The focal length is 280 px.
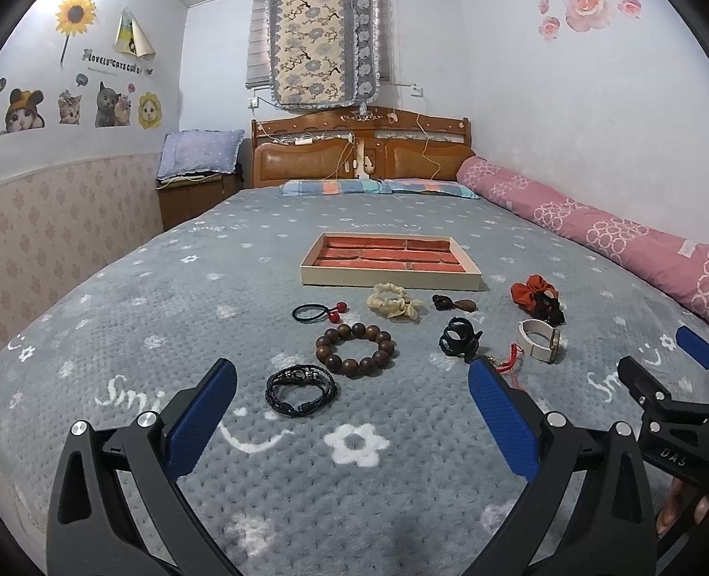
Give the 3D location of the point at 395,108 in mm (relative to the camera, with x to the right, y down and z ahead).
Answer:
(340, -1452, 1941)

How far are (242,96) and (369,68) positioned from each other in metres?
1.059

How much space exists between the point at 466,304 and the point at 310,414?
31.1 cm

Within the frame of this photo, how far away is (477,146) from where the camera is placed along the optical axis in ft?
6.463

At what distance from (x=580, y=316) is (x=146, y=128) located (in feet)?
8.224

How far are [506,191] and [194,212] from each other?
210.0 cm

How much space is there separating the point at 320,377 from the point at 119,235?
1.836 m

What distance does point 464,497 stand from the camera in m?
0.159

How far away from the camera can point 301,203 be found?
4.497ft

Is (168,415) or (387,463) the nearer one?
(168,415)

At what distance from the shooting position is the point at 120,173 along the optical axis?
1.237 metres

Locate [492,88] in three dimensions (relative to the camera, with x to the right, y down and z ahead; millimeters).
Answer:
(1043, -1480, 1525)

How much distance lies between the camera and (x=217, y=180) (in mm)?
1720

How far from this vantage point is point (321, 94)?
180.2 centimetres

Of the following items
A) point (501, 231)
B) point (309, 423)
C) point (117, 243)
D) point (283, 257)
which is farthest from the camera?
point (117, 243)

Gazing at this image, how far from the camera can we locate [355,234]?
70.9 cm

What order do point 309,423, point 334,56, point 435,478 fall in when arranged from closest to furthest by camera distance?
1. point 435,478
2. point 309,423
3. point 334,56

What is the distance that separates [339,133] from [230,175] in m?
0.897

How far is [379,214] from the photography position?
112.6cm

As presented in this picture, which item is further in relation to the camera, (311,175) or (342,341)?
(311,175)

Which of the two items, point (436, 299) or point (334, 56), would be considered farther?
point (334, 56)

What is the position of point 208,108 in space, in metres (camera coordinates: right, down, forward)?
(-1.243, -1.525, 1.816)

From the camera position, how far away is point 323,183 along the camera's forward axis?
66.46 inches
